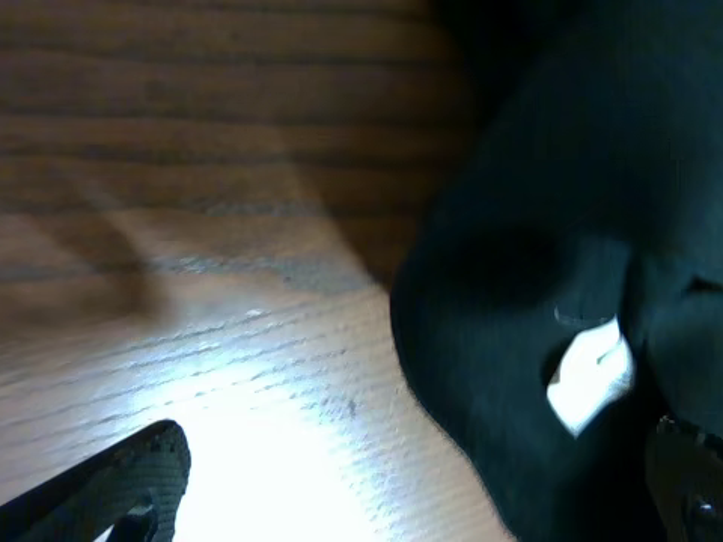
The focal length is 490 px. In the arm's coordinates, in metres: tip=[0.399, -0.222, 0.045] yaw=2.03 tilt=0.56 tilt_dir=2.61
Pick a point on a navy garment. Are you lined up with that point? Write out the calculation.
Navy garment: at (634, 193)
Spot straight below the gripper: (331, 360)
Gap right in the picture ≈ 0.072 m
Gap up in the picture ≈ 0.049 m
Picture right, in the arm's axes = (cos(yaw), sin(yaw)) = (cos(2.03), sin(2.03)) = (-0.443, 0.896)
Picture up, in the arm's axes = (-sin(yaw), cos(yaw)) = (-0.896, -0.443)
Move = gap right × picture right + gap up × picture up = 0.072 × (-0.443, 0.896) + 0.049 × (-0.896, -0.443) = (-0.076, 0.043) m
New position = tip + move = (0.399, -0.222) + (-0.076, 0.043) = (0.323, -0.179) m
Length of the move = √((-0.076)² + 0.043²) = 0.087 m
Lined up (within 0.02 m)? 0.087 ≥ 0.02, so no
